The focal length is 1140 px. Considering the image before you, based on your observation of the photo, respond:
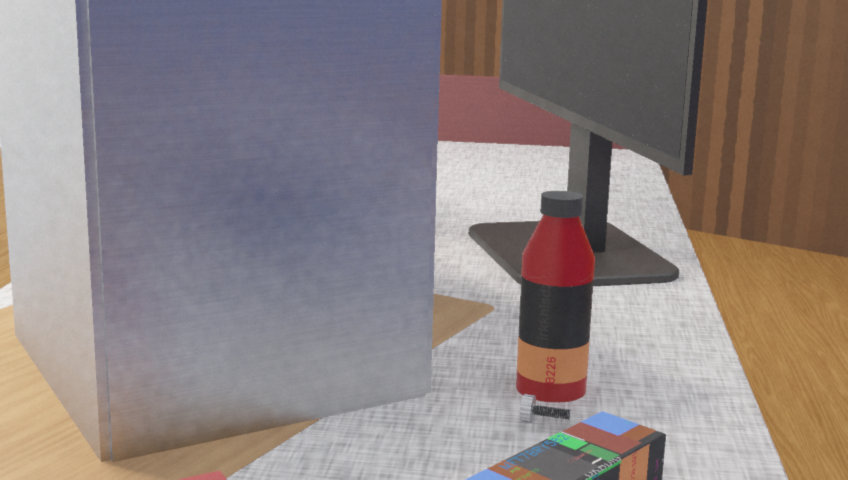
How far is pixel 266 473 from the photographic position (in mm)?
707

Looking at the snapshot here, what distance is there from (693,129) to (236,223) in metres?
0.395

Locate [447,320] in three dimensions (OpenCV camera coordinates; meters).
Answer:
(0.021, 0.070, 0.990)

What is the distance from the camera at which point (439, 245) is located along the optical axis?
1.225m

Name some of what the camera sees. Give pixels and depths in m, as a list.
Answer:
- bottle (556,303): 0.804 m
- bolt (539,410): 0.783 m

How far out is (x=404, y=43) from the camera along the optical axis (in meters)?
0.750

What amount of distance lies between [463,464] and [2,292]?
20.59 inches

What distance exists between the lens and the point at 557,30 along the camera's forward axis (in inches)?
46.93

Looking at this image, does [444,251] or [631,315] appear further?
[444,251]

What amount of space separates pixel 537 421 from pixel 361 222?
0.610ft

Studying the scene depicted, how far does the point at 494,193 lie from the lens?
1474 mm

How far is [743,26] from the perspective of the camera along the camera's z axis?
415.6 centimetres

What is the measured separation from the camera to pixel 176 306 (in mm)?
712

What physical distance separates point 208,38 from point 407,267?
215 millimetres

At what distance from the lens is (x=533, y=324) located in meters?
0.815

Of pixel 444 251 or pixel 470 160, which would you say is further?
pixel 470 160

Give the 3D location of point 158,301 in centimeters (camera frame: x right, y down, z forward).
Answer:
(-16.5, 3.8, 70.5)

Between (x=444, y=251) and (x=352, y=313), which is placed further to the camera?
(x=444, y=251)
